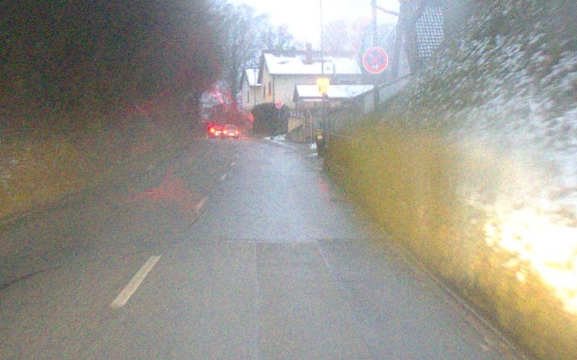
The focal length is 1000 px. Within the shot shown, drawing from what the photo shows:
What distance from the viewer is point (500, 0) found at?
641 inches

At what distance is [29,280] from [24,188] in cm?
825

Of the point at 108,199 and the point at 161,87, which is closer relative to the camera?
the point at 108,199

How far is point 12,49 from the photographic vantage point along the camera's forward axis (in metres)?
23.0

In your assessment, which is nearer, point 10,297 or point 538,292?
point 538,292

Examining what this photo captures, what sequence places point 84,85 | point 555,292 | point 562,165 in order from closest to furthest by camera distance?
point 555,292 → point 562,165 → point 84,85

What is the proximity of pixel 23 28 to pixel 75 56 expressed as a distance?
19.4 ft

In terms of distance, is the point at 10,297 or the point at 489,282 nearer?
the point at 489,282

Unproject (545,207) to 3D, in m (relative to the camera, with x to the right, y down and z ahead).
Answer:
(2.00, 0.20, 7.91)

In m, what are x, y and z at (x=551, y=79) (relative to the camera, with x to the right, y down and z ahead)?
(2.73, -1.00, 10.44)

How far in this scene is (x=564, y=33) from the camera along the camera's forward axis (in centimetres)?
1125

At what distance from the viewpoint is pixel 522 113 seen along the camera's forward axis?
34.5 ft

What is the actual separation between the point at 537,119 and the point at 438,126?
14.8 ft

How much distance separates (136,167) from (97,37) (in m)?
4.68

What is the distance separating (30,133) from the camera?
21.7 m

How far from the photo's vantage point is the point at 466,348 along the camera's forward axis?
7129mm

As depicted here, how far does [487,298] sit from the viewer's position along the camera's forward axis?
27.3ft

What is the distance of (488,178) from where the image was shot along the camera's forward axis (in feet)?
31.6

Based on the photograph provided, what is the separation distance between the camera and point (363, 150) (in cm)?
2102

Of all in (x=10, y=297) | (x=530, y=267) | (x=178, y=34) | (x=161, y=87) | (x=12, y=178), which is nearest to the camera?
(x=530, y=267)

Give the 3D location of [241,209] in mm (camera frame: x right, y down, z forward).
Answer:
(-836, 495, 17643)

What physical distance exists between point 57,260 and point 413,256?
395 centimetres

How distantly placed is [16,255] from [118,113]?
23.2m
